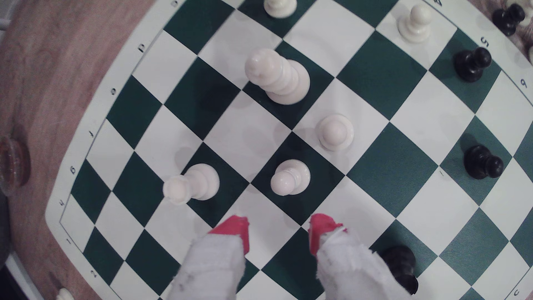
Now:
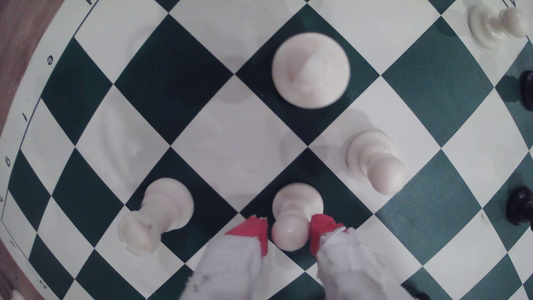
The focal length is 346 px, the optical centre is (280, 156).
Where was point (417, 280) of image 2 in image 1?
[393, 232]
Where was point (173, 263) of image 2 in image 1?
[204, 229]
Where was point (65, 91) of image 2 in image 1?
[127, 111]
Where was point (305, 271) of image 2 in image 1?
[301, 226]
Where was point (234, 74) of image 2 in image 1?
[241, 90]
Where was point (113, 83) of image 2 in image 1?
[163, 104]
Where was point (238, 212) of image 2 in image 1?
[250, 183]
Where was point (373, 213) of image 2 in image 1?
[345, 175]
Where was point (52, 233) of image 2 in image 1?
[109, 223]
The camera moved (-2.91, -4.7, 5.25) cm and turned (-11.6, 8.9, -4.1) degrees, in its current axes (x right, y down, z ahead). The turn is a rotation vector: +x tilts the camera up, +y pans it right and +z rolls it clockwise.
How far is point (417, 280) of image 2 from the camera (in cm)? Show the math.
Match in image 1: (393, 232)
Lens distortion: too large to triangulate
Estimated depth ≈ 13.4 cm
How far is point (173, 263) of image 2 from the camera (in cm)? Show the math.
Match in image 1: (204, 229)
Lens distortion: too large to triangulate
Estimated depth ≈ 14.0 cm
